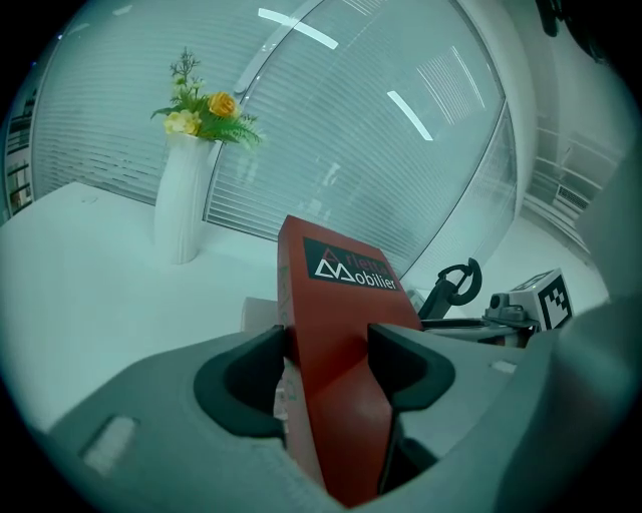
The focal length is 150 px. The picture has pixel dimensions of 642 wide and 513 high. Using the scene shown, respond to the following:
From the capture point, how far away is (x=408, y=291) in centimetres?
105.4

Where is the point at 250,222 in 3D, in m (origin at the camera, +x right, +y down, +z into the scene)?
(-0.236, -0.103, 0.461)

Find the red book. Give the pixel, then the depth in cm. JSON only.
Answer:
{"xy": [335, 320], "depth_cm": 9.8}

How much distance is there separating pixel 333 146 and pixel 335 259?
43.0 centimetres

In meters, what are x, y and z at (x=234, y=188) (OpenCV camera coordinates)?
(-0.259, -0.193, 0.387)

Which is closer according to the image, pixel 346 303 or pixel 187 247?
pixel 346 303

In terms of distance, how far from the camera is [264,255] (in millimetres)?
409

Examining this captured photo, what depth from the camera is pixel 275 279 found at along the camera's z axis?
1.178 feet

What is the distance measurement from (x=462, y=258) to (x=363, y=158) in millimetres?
1331

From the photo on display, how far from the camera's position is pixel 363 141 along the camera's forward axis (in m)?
0.411

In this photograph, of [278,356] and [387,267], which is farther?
[387,267]

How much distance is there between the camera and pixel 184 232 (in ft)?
0.700

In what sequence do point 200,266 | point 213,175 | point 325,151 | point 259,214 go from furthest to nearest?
point 259,214, point 325,151, point 213,175, point 200,266

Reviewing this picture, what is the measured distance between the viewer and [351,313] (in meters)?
0.106

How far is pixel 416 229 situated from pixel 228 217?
0.832 m

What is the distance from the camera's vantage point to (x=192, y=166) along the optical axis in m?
0.169

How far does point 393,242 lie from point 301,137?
0.601 metres

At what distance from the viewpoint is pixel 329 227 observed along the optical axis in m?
0.564
